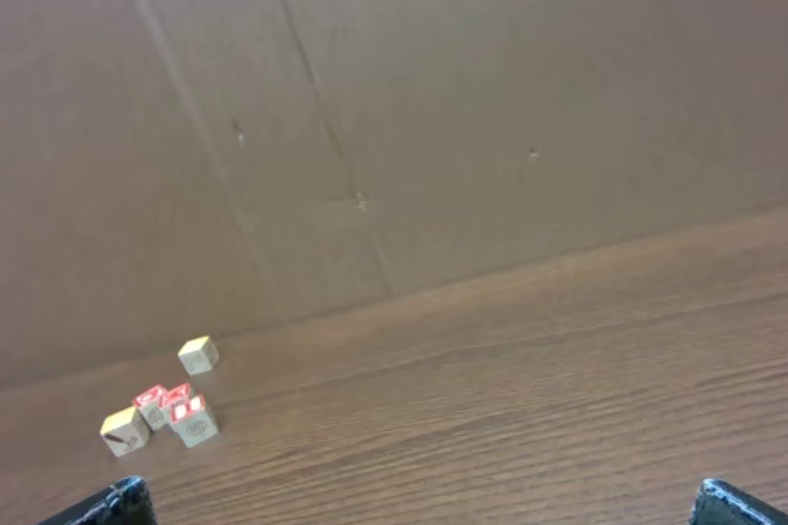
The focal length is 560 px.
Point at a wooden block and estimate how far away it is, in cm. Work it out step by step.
Location: (125, 433)
Opposite edges: (113, 413), (136, 449)
Size in the image = sqrt((136 - 113)^2 + (449 - 413)^2) = 43 px
Actual size: about 4.1 cm
Depth = focal length * actual size / size in the image = 560 * 4.1 / 43 = 53.4 cm
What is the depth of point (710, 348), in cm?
39.7
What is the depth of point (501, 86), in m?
0.538
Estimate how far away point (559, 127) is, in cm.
54.9
